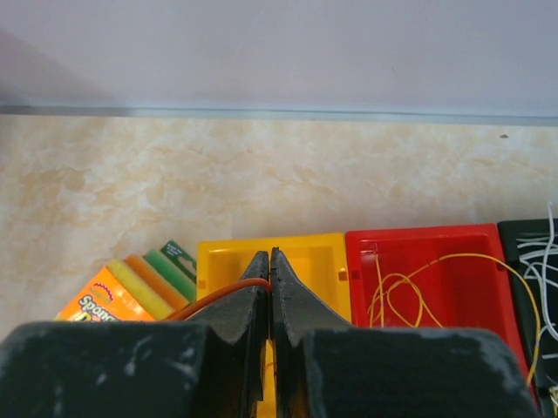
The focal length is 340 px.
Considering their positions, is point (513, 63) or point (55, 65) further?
point (55, 65)

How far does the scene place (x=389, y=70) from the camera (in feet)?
1.071

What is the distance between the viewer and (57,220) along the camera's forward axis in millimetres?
376

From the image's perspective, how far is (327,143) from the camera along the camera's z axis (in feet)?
1.239

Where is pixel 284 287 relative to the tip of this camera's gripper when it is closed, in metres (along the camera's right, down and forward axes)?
(0.005, 0.002, -0.049)

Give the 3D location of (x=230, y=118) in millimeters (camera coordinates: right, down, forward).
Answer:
(-55, -107, 392)

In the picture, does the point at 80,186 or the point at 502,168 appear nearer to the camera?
the point at 502,168

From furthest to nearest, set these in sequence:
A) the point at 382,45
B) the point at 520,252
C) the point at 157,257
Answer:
the point at 157,257 → the point at 382,45 → the point at 520,252

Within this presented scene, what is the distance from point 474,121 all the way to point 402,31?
0.156 meters

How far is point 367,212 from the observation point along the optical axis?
356 mm

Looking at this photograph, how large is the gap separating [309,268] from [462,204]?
173 millimetres

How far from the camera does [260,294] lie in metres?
0.096

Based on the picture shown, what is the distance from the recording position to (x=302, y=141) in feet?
1.246

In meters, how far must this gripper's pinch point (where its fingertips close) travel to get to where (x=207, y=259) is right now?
0.137

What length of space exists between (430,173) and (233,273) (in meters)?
0.232

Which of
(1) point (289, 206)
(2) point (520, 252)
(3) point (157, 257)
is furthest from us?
(1) point (289, 206)

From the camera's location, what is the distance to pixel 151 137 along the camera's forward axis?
0.393m

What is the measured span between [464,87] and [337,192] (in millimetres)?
166

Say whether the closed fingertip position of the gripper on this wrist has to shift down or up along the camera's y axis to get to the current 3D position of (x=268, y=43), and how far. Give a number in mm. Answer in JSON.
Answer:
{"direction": "up", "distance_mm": 169}

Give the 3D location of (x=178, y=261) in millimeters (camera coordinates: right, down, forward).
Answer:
(-104, 52, 354)

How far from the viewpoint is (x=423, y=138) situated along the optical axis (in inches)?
14.63

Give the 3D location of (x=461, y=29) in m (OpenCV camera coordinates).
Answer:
(0.147, -0.147, 0.272)

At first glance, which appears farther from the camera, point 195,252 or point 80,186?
point 80,186

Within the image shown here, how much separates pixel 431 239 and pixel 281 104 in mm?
224

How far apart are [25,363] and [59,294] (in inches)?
15.44

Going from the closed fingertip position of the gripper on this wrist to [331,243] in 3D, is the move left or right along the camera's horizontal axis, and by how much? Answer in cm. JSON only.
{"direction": "right", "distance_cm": 4.6}

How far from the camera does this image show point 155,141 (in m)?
0.392
